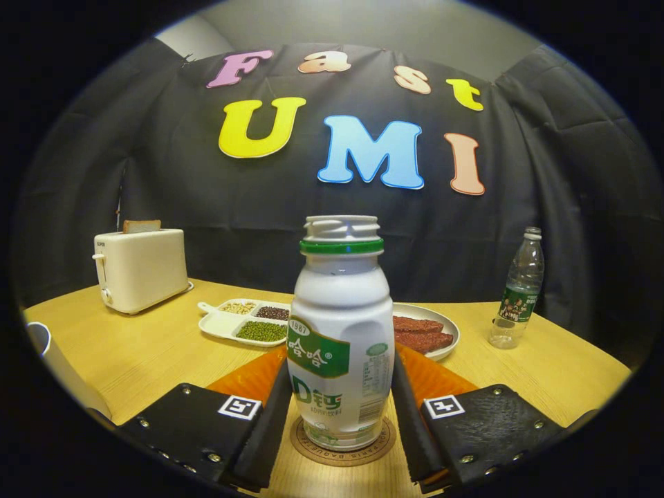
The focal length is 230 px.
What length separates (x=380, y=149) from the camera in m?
0.643

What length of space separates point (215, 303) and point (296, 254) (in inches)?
12.38

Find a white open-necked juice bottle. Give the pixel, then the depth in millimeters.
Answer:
(340, 333), 86 millimeters

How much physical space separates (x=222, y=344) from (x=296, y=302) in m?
0.266

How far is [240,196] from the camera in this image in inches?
26.72

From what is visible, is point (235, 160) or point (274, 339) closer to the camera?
point (274, 339)

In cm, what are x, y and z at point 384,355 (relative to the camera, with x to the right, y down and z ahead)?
(2.4, 5.7, 9.4)

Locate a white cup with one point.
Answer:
(47,346)

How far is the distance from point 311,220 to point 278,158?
2.185 ft

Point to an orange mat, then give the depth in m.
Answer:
[250,377], 0.093 m

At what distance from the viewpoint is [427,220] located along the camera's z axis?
2.152 feet

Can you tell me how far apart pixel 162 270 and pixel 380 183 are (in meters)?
0.642

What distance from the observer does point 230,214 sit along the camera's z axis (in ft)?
2.257

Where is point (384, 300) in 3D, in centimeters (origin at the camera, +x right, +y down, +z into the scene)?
(2.4, 2.7, 9.8)

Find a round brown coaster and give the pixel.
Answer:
(344, 458)

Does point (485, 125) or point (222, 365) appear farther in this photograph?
point (485, 125)

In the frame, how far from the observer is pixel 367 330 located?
0.089 metres

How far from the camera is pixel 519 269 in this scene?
255 millimetres

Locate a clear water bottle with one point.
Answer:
(520, 290)

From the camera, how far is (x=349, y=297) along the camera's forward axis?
0.294ft

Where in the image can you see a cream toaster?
(140, 270)

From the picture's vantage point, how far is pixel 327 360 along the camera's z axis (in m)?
0.087

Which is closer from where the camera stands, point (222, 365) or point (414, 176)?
point (222, 365)
